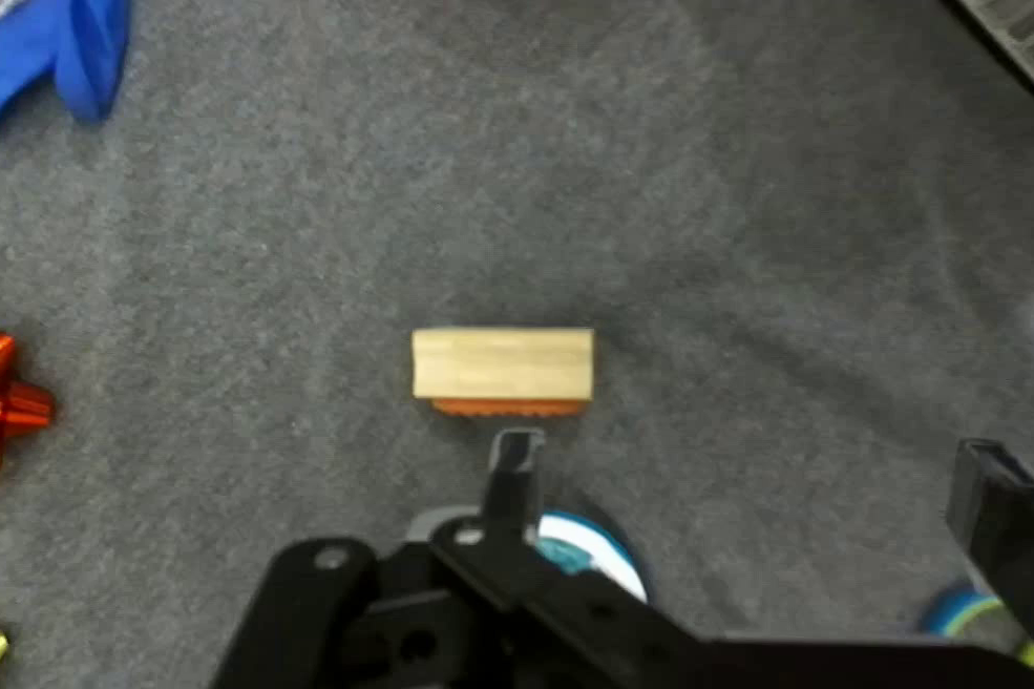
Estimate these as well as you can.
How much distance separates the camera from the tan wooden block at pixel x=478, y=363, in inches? 9.1 in
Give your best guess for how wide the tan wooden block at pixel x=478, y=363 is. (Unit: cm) 2.2 cm
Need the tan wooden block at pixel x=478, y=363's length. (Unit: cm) 5.4 cm
